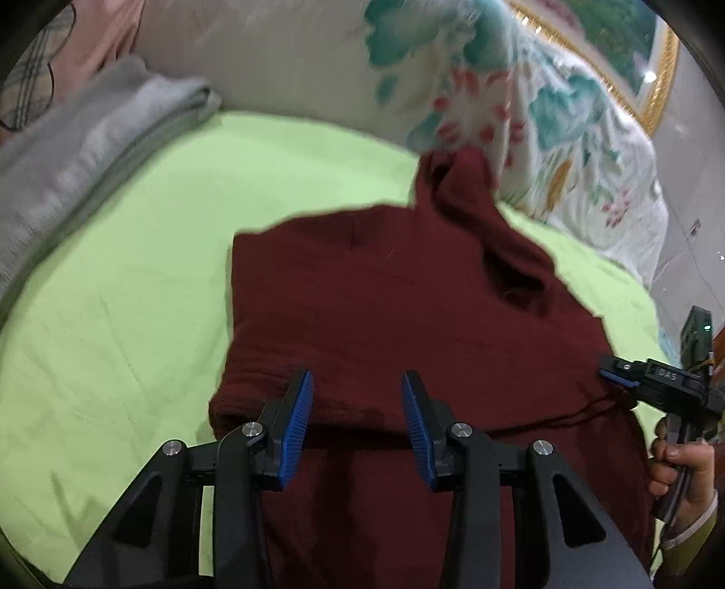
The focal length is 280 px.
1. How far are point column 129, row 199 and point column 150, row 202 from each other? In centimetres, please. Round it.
Somewhere around 3 centimetres.
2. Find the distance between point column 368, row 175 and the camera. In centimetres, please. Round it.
Roughly 33 centimetres.
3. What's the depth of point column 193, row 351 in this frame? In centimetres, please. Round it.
Depth: 16 centimetres.
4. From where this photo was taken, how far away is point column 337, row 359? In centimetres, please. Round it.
17 centimetres, roughly.
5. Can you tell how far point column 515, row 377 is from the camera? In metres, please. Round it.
0.21 metres or so.
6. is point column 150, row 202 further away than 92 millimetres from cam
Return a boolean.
true
